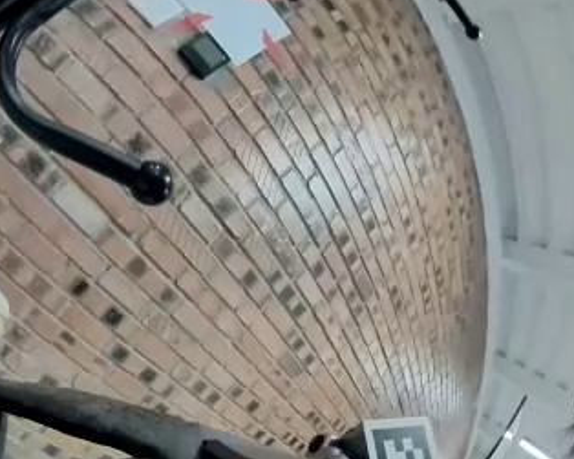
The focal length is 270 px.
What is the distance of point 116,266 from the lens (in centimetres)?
47.8

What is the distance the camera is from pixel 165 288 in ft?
1.785

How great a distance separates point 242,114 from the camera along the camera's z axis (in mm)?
631

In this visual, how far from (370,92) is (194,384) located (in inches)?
38.57

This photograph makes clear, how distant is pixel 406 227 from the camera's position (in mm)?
1040

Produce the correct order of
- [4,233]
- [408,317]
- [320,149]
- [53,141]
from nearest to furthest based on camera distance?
1. [53,141]
2. [4,233]
3. [320,149]
4. [408,317]

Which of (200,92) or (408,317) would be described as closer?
(200,92)

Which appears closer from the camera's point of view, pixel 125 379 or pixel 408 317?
pixel 125 379

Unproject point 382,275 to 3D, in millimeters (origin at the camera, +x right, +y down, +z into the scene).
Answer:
(334, 145, 987)

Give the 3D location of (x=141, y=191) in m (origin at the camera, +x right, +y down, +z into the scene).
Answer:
(-0.061, -0.020, 0.112)

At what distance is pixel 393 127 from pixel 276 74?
0.452 metres

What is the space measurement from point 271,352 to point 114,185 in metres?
0.590

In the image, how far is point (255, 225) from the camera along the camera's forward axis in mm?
667

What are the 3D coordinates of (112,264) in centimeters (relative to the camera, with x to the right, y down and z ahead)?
(-34.1, 5.5, 47.4)

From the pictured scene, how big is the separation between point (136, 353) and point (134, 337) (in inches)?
1.70

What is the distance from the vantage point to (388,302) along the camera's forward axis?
1032 mm

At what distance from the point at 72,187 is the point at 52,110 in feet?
0.510

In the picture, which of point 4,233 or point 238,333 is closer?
point 4,233

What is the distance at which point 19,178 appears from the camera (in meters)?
0.362

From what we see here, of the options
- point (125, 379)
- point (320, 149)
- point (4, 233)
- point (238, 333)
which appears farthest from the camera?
point (320, 149)

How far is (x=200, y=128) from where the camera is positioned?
1.886ft

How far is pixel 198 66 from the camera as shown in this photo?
1.821ft

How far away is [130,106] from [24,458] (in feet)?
2.907
